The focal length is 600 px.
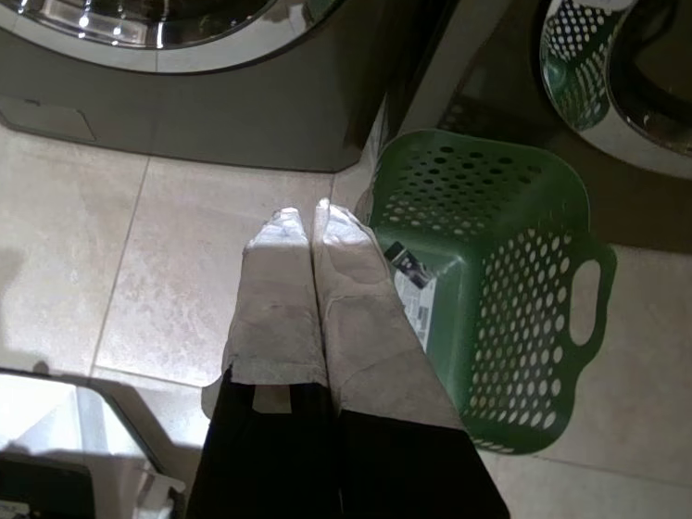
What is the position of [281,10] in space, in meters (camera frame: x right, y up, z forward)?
(-0.074, 0.276, 0.654)

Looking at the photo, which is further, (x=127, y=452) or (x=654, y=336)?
(x=654, y=336)

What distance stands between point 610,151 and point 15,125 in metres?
0.949

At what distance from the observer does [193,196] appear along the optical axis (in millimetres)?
1049

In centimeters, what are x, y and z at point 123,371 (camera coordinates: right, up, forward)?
(-36.7, -18.3, 94.5)

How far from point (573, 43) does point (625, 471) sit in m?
0.717

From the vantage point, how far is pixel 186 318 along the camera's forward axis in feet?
3.232

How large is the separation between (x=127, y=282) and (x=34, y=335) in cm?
17.6

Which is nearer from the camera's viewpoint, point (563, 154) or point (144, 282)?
point (563, 154)

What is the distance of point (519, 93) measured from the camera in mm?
743

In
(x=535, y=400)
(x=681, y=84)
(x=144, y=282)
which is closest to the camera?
(x=681, y=84)

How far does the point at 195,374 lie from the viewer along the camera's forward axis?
3.155 ft

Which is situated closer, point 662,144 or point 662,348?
point 662,144

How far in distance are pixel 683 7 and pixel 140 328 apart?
827mm

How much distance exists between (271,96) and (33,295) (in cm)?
52.8

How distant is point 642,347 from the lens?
109.3cm

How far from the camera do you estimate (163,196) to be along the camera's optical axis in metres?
1.041

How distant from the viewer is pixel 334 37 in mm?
710

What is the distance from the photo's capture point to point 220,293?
39.61 inches

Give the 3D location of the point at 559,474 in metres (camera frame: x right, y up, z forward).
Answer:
(0.332, -0.340, 1.012)

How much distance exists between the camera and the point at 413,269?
3.502 feet

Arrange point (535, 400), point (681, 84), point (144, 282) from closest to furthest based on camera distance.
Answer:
point (681, 84), point (535, 400), point (144, 282)

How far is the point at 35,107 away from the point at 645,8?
2.777 ft
